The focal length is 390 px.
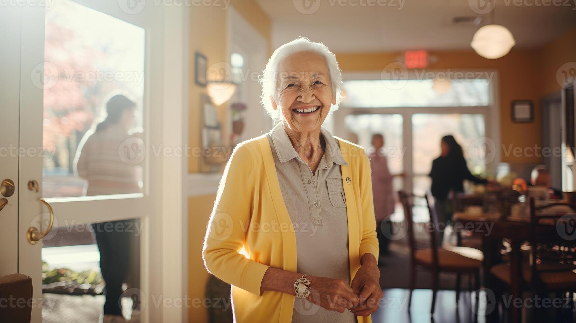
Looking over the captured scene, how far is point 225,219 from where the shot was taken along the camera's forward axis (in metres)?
1.13

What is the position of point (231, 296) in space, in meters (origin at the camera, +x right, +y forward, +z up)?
(-0.18, 1.26, -0.44)

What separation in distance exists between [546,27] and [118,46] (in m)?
5.38

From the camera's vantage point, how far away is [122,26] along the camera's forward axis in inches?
90.6

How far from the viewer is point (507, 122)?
20.5 ft

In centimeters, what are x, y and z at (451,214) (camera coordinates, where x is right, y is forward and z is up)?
(221, 522, -71)

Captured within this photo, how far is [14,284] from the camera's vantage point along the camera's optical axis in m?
1.26

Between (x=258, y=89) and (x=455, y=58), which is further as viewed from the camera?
(x=455, y=58)

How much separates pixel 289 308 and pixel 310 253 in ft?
0.55

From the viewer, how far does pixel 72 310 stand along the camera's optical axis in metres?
1.89

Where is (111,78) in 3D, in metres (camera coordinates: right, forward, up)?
(-1.01, 2.22, 0.47)

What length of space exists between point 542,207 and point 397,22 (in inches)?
130

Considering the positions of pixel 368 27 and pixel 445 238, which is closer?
pixel 368 27

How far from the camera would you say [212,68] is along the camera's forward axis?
314 centimetres

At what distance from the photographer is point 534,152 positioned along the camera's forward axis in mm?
6074

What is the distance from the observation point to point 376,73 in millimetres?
6469

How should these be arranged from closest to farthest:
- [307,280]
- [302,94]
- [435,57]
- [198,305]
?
[307,280], [302,94], [198,305], [435,57]

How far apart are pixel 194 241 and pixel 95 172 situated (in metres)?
0.96

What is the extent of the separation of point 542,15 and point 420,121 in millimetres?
2357

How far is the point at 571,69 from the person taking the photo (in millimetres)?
5148

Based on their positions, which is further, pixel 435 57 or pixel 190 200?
pixel 435 57

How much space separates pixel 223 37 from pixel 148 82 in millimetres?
1129

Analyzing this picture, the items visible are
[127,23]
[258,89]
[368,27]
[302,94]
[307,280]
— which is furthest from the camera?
[368,27]
